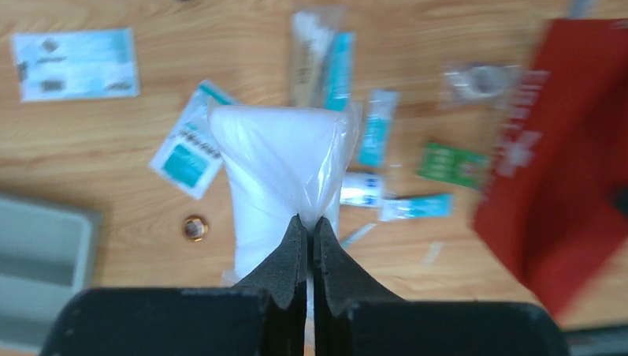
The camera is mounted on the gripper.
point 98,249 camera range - 344 millimetres
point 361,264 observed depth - 366 millimetres
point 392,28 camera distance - 330 millimetres
